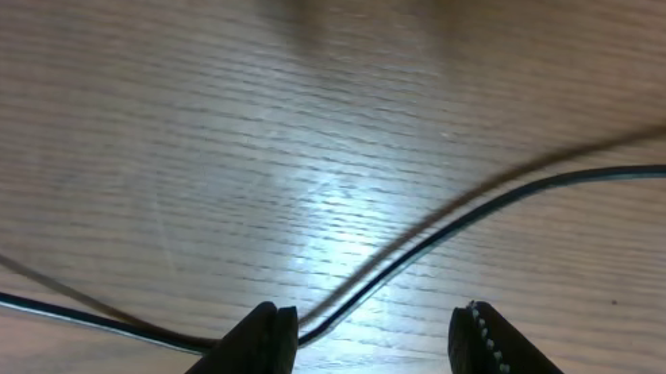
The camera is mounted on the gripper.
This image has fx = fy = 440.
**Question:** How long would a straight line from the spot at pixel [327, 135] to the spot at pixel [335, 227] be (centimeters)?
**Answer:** About 3.8 cm.

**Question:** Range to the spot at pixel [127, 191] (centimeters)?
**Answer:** Depth: 16.5 cm.

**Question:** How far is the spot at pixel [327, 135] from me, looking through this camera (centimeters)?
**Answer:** Roughly 15.1 cm from the viewpoint.

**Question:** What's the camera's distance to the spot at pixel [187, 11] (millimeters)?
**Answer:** 134 mm or so.

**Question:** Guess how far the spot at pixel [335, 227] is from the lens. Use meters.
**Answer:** 0.169 m.

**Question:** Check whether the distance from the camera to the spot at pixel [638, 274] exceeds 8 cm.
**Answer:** yes

